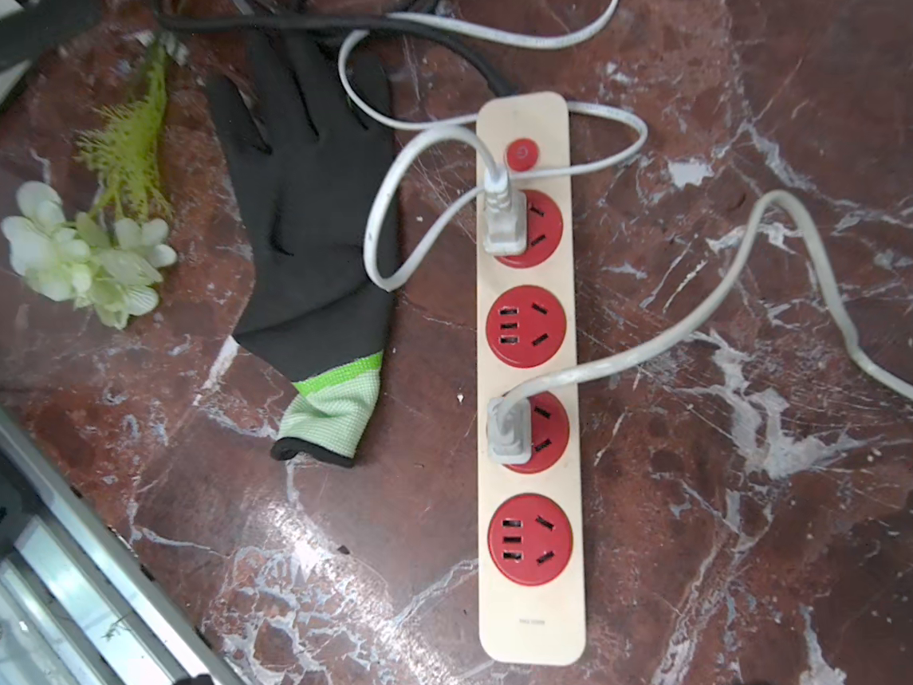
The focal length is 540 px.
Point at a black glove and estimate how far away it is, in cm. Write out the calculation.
Location: (312, 163)
Edge pixels: (290, 34), (339, 465)
Size in the image = √((339 − 290)² + (465 − 34)²) = 434 px
Real size ≈ 23.5 cm
Depth = focal length × real size ÷ size in the image = 540 × 23.5 ÷ 434 = 29.2 cm
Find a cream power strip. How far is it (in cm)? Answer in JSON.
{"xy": [524, 285], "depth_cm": 25.1}
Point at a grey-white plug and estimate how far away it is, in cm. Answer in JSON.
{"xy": [509, 428], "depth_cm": 21.5}
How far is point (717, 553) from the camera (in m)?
0.246
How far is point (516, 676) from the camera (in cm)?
25.5
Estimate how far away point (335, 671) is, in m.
0.273
